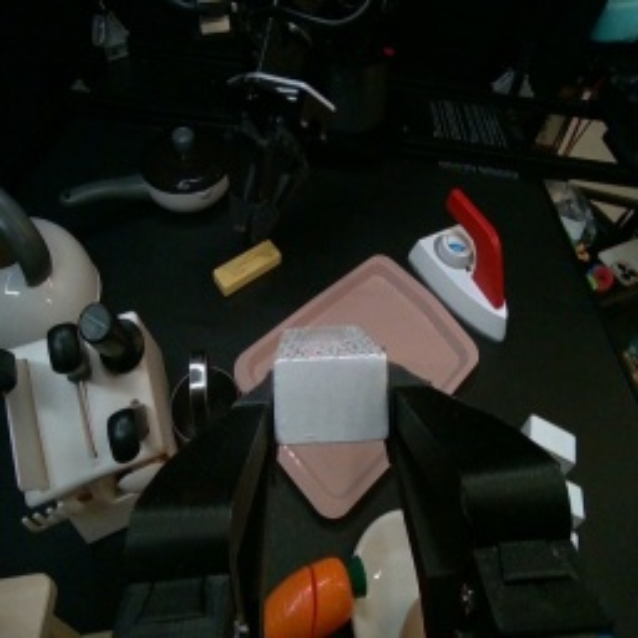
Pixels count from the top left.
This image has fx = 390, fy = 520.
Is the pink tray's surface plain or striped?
Plain
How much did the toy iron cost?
I can't tell its price from the photo.
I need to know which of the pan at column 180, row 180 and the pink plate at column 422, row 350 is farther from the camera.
pan
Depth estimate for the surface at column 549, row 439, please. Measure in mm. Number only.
329
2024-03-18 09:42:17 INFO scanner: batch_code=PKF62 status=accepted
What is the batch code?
The batch code is PKF62.
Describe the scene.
A black gripper holds a pale block above a pink tray on a dark surface. Around it are a red and white iron, a yellow block, a lidded pan, a white kettle-like object and a knife block with dark handles. An orange toy-like item and part of a white dish are near the bottom.
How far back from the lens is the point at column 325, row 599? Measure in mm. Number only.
265
